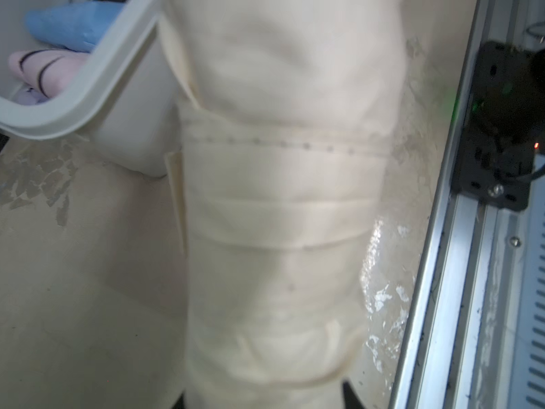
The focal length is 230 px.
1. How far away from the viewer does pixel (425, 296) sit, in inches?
9.0 in
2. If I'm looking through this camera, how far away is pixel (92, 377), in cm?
21.4 cm
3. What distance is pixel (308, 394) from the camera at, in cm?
6.1 cm
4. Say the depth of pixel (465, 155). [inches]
9.9 in
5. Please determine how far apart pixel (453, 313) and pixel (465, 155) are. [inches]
6.1 in
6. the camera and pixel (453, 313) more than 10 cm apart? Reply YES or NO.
YES
